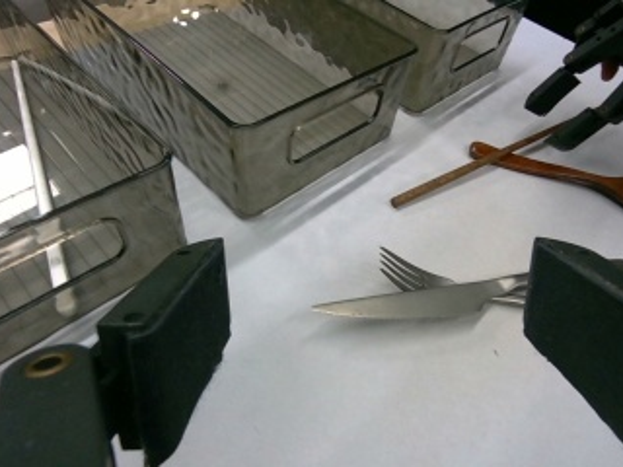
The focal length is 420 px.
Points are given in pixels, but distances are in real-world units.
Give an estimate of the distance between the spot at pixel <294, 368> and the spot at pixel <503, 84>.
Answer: It's about 35.1 centimetres.
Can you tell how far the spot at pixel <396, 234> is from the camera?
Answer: 28.1 centimetres or so.
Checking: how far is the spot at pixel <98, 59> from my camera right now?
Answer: The camera is 32.4 centimetres from the spot at pixel <98, 59>.
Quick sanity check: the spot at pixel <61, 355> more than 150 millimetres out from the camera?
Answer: Nope.
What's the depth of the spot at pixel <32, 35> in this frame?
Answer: Roughly 27.4 centimetres from the viewpoint.
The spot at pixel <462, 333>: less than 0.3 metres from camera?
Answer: Yep.
